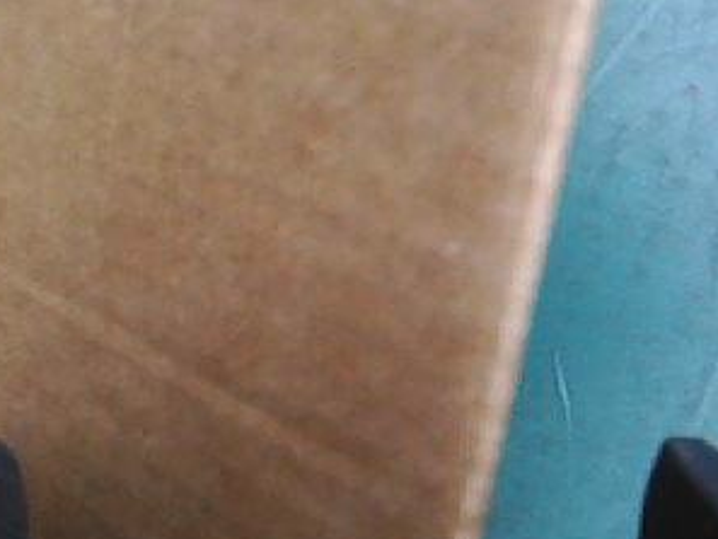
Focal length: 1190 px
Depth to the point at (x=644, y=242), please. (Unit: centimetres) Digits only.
19.7
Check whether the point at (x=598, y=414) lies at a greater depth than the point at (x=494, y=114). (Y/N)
Y
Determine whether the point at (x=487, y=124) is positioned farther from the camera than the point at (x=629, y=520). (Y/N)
N
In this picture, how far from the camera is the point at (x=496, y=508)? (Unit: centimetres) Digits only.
20.7
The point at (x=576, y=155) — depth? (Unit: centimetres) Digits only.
19.6
